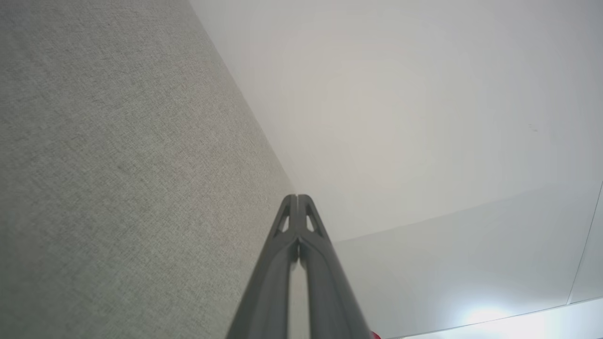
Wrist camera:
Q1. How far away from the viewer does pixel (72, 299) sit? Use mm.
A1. Approximately 118 mm.

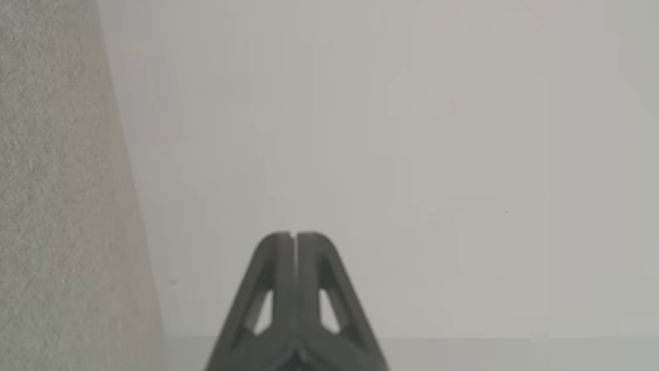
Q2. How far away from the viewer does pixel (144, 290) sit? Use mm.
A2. Approximately 461 mm.

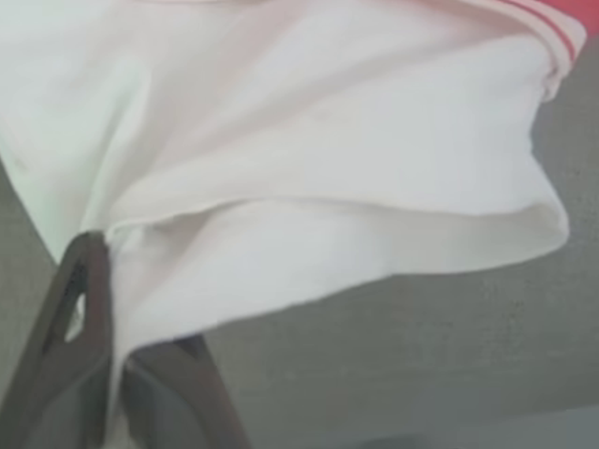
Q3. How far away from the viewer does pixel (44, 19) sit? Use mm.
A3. Approximately 146 mm.

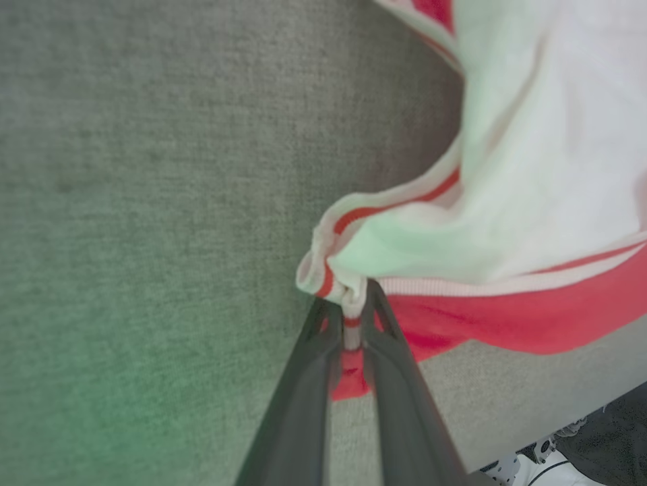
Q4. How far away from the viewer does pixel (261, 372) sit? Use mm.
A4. Approximately 92 mm.

